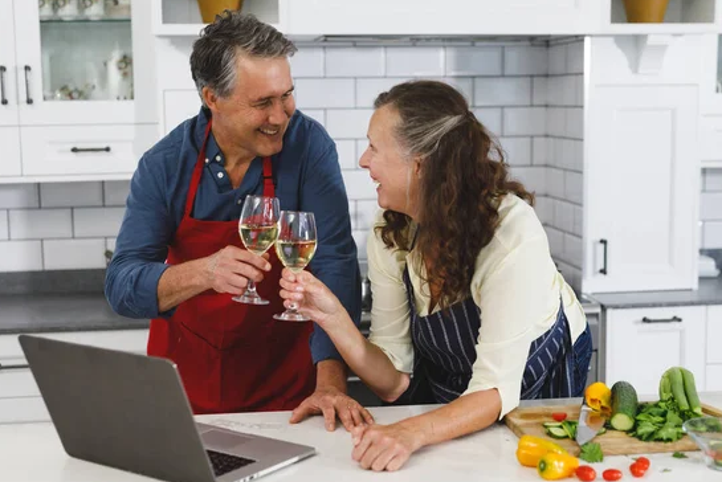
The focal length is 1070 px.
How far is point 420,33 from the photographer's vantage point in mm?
3661

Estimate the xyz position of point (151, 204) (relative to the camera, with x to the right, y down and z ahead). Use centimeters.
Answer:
(-52, -9, 266)

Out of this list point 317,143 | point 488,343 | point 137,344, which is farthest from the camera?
point 137,344

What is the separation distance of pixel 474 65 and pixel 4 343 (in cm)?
203

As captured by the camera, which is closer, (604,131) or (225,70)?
(225,70)

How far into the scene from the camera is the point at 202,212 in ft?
8.83

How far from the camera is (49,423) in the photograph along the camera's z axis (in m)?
2.19

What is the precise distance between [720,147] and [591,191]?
540 millimetres

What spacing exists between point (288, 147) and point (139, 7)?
4.51 ft

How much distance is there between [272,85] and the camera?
2.49 metres

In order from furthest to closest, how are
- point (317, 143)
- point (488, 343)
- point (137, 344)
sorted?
point (137, 344)
point (317, 143)
point (488, 343)

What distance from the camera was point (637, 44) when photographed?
378 cm

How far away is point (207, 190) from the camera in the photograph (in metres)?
2.68

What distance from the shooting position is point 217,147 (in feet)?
8.83

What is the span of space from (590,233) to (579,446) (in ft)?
6.40

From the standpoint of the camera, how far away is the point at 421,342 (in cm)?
248

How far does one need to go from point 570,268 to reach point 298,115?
161cm

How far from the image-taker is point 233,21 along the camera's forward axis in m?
2.53

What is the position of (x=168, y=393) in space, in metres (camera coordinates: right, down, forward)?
(-0.31, 0.24, 1.71)

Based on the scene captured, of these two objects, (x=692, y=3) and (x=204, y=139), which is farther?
(x=692, y=3)

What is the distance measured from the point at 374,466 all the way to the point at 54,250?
262cm

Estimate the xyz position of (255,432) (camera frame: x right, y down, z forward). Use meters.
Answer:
(-0.21, 0.38, 2.12)

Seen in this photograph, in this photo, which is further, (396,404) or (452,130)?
(396,404)
